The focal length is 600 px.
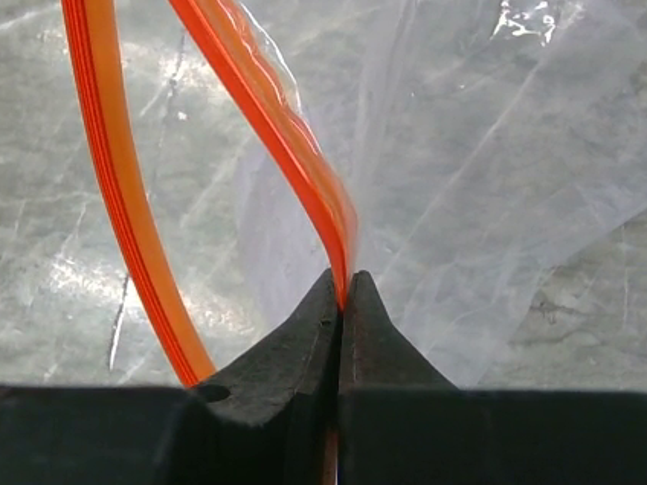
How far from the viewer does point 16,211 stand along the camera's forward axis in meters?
0.341

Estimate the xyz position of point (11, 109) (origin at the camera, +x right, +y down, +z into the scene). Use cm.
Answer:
(-17.0, -7.3, 33.4)

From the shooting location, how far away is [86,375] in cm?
35.0

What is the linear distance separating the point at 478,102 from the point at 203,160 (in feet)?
0.500

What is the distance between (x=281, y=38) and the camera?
1.049 feet

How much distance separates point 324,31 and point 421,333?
0.173m

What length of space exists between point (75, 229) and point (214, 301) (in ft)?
0.282

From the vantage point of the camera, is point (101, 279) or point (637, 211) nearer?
point (637, 211)

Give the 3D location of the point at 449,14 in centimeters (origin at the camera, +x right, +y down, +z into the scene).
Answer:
(6.8, -12.3, 31.2)

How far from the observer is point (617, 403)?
0.109 ft

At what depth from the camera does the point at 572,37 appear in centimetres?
30.9

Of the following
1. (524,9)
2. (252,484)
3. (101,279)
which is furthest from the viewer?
(101,279)

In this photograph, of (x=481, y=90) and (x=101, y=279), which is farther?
(x=101, y=279)

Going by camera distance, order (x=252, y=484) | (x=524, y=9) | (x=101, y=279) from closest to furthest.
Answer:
(x=252, y=484)
(x=524, y=9)
(x=101, y=279)

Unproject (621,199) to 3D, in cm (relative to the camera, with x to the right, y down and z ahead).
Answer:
(16.4, -2.4, 31.7)

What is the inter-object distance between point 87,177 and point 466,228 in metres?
0.209

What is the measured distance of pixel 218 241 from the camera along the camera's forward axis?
0.335 meters

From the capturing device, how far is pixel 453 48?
12.36 inches

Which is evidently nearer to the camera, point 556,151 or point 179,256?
point 556,151

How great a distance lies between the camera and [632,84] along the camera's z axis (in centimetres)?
31.0

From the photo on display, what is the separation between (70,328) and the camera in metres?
0.347

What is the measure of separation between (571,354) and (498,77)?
0.522 ft

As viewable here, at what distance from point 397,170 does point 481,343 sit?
4.22 inches
